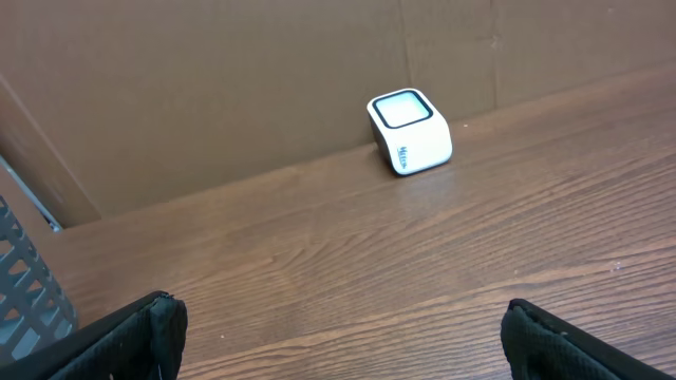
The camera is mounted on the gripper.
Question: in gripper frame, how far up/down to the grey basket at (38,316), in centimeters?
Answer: Move the gripper 14.5 centimeters down.

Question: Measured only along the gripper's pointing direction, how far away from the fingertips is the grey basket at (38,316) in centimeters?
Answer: The grey basket at (38,316): 13.5 centimeters.

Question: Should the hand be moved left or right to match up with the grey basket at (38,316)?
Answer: It's left for the grey basket at (38,316).

